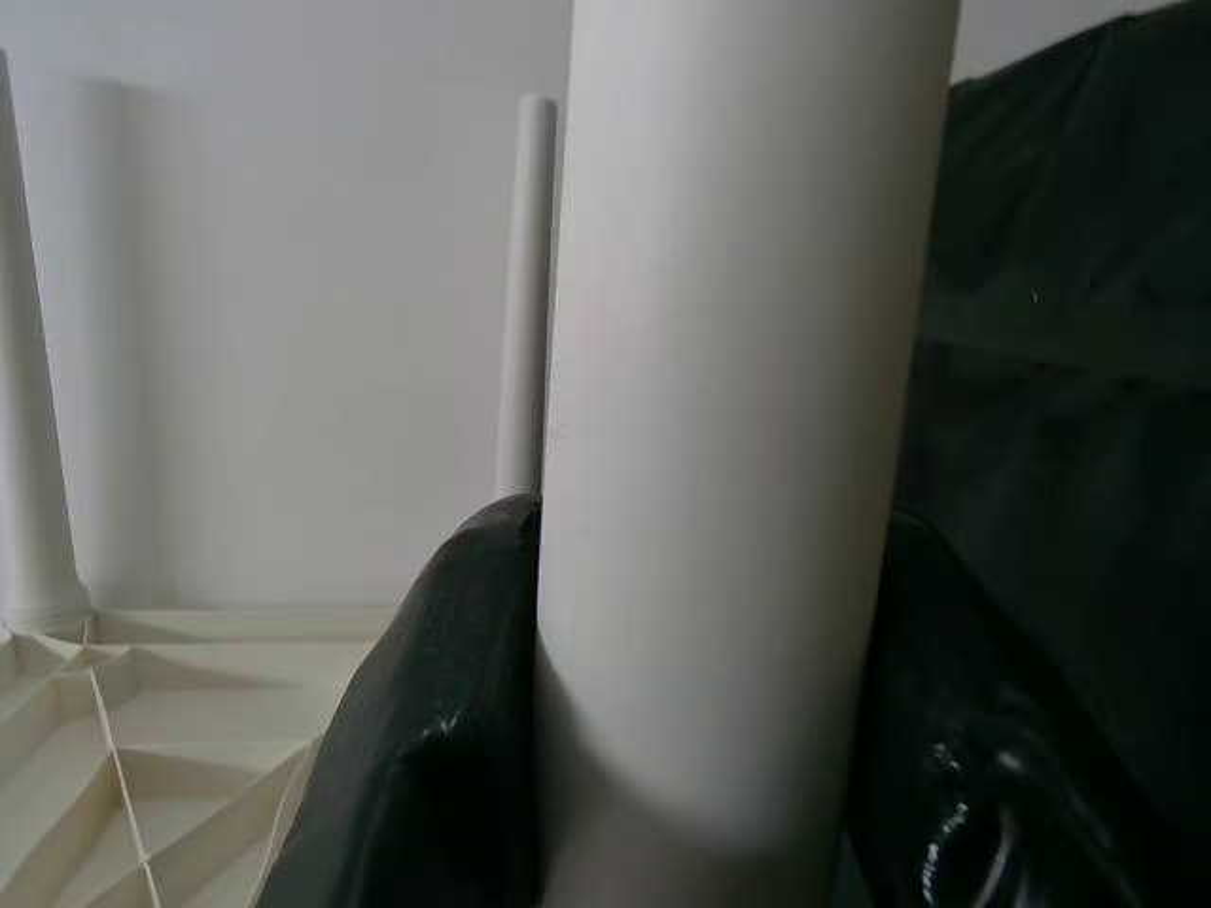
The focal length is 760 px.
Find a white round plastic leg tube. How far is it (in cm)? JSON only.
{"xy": [750, 156], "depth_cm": 5.8}
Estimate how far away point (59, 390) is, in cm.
54.8
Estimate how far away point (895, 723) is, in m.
0.06
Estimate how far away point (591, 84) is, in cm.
6.4
